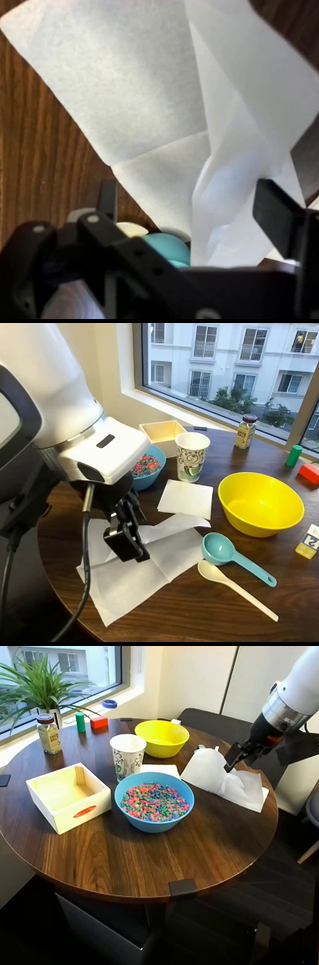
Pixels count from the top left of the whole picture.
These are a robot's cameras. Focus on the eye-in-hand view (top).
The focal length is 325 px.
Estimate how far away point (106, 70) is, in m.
0.193
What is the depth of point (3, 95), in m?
0.207
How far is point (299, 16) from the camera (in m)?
0.170
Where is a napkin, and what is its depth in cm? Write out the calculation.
Position in the image: (145, 84)
Endpoints: (105, 162), (264, 21)
Size in the image = √((264 − 105)² + (162 − 21)²) = 213 px
True size ≈ 13.5 cm
Distance = focal length × true size / size in the image = 325 × 13.5 / 213 = 20.6 cm
